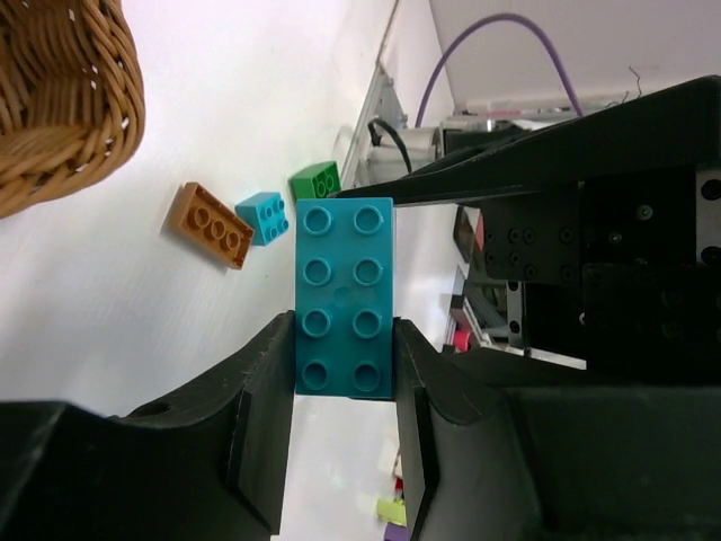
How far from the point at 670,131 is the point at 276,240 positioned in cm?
29.3

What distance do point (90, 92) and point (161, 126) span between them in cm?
8.7

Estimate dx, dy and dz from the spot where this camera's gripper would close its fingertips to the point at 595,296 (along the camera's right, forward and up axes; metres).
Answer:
(0.091, 0.010, 0.009)

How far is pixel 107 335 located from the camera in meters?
0.237

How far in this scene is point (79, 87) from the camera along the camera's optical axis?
0.174 m

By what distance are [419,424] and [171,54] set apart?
26.7 centimetres

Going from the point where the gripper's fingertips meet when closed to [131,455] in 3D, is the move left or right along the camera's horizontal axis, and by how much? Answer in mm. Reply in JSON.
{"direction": "left", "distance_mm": 18}

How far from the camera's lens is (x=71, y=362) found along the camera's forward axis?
0.722 ft

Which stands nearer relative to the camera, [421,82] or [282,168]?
[282,168]

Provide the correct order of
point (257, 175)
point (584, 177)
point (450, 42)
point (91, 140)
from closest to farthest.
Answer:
1. point (584, 177)
2. point (91, 140)
3. point (257, 175)
4. point (450, 42)

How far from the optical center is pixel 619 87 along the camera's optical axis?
68.5cm

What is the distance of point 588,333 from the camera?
16.3 cm

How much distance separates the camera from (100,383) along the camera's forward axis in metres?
0.235

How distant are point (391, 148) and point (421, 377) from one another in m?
0.412

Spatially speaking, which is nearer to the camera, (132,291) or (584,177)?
(584,177)

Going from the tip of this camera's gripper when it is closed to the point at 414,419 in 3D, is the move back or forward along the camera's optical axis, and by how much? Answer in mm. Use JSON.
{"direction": "back", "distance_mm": 61}

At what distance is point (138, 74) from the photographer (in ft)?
0.568

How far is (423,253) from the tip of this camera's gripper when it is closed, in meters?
0.570

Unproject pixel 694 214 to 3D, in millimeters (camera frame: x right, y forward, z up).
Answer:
(106, 140, 18)

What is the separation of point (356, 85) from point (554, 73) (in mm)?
402

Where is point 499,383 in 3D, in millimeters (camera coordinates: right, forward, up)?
(46, 149, -38)

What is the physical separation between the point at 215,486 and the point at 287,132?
13.37 inches

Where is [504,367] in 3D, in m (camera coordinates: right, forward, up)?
(0.053, 0.167, -0.037)

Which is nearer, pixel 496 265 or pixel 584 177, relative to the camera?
pixel 584 177

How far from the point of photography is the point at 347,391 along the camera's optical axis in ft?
0.460

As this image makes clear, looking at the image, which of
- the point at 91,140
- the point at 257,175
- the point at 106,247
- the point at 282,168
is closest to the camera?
the point at 91,140

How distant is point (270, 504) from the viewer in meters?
0.103
